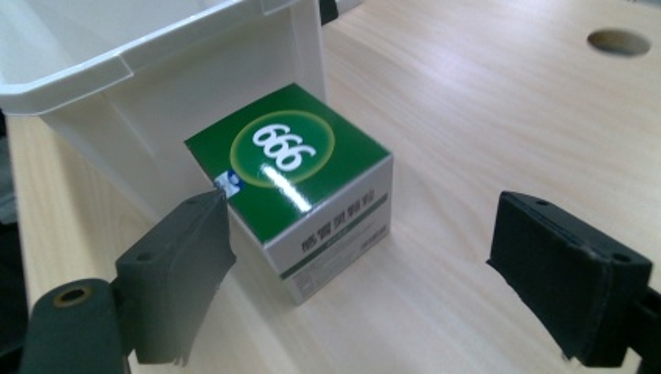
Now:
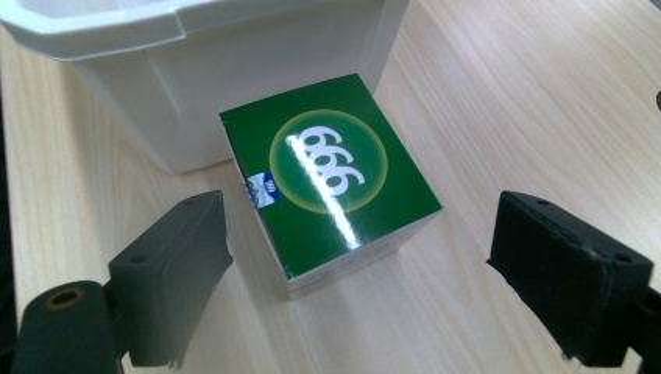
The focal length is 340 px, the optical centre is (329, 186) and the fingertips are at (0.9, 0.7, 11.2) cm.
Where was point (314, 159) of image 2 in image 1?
[268, 150]
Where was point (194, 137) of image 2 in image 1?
[173, 179]
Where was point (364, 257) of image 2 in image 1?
[353, 240]
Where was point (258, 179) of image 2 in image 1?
[223, 178]
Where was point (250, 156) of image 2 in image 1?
[213, 163]
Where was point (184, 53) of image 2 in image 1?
[140, 93]
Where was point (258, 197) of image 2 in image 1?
[225, 190]
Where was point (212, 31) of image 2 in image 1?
[157, 69]
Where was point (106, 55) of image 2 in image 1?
[72, 102]
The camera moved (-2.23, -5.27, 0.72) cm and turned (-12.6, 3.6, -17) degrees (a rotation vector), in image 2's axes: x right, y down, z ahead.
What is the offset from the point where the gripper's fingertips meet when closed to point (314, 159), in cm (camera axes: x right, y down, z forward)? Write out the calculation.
In image 1: (268, 150)
Lens distortion: small
With the camera's turn undone = (268, 150) rotated by (12.6, -3.6, 17) degrees = (268, 50)
Disparity in y = 50 - 159 = -109 px
Pixels from centre = 50 - 186 = -136 px
Depth = (focal length * move down - pixels from centre * move ahead) / disparity = (340 * (-5.27) - (-136) * 0.72) / (-109) = (-1791.8 - (-97.92)) / (-109) = -1693.88 / (-109) = 15.5 cm
Right of the camera = (x - centre x) * depth / focal length = (314 - 329) * 15.5 / 340 = -0.7 cm
Down from the camera = (y - centre y) * depth / focal length = (159 - 186) * 15.5 / 340 = -1.2 cm
Offset = (right, down, depth) - fingertips = (-0.7, -1.2, 15.5) - (0.9, 0.7, 11.2) = (-1.6, -1.9, 4.3) cm
Is that point where the fingertips would close? no
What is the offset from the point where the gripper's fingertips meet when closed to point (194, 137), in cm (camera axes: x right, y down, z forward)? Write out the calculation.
In image 1: (173, 179)
Lens distortion: small
With the camera's turn undone = (173, 179) rotated by (12.6, -3.6, 17) degrees = (160, 49)
Disparity in y = 49 - 137 = -88 px
Pixels from centre = 49 - 186 = -137 px
Depth = (focal length * move down - pixels from centre * move ahead) / disparity = (340 * (-5.27) - (-137) * 0.72) / (-88) = (-1791.8 - (-98.64)) / (-88) = -1693.16 / (-88) = 19.2 cm
Right of the camera = (x - centre x) * depth / focal length = (194 - 329) * 19.2 / 340 = -7.6 cm
Down from the camera = (y - centre y) * depth / focal length = (137 - 186) * 19.2 / 340 = -2.8 cm
Offset = (right, down, depth) - fingertips = (-7.6, -2.8, 19.2) - (0.9, 0.7, 11.2) = (-8.5, -3.5, 8.0) cm
Is that point where the fingertips would close? no
